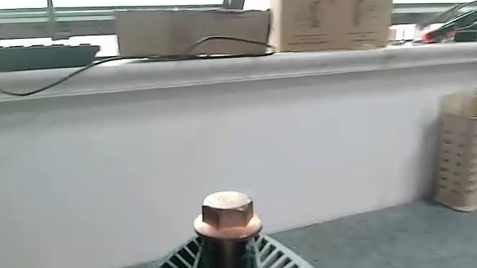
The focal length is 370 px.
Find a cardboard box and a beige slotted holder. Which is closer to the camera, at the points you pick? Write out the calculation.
Cardboard box: at (147, 31), depth ≈ 45.9 cm
Beige slotted holder: at (469, 181), depth ≈ 63.1 cm
Compare the depths: 45.9 < 63.1
Closer to the camera: cardboard box
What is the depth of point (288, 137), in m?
0.56
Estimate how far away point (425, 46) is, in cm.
58.7
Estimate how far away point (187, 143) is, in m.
0.50
